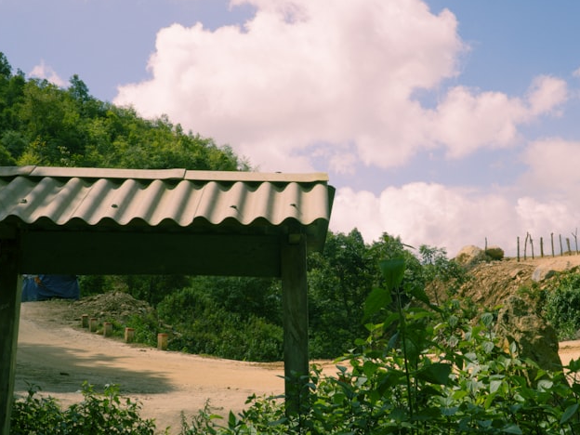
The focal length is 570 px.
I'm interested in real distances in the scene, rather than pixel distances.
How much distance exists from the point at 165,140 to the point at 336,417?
55.4m

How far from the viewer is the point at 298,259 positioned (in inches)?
139

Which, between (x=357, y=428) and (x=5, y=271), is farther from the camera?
(x=5, y=271)

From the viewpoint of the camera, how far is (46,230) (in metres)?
3.84

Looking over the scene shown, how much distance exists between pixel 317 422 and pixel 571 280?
756 inches

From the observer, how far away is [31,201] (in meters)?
3.54

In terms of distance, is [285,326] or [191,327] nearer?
[285,326]

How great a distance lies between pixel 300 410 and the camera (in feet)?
8.31

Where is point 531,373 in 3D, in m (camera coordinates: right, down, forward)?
(1.33, 0.86, 3.05)

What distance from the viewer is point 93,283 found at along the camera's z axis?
27.1 meters

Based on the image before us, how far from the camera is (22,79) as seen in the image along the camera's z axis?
58945 mm

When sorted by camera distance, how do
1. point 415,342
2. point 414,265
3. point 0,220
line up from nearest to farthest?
point 415,342
point 0,220
point 414,265

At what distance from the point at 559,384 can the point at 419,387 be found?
0.55m

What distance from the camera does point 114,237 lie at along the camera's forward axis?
12.5 ft

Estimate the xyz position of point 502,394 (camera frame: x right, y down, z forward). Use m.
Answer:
(0.89, 0.74, 2.32)

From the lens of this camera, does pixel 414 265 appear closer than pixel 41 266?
No

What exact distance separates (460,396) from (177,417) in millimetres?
5798

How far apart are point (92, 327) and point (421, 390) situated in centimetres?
1763

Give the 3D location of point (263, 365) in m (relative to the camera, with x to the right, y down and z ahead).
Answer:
(-0.62, 3.60, 13.96)

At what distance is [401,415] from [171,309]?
20332 mm

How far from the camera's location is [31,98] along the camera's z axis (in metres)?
48.9

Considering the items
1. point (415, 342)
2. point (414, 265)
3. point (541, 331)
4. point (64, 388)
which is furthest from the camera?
point (414, 265)

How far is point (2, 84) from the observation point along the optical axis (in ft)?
185
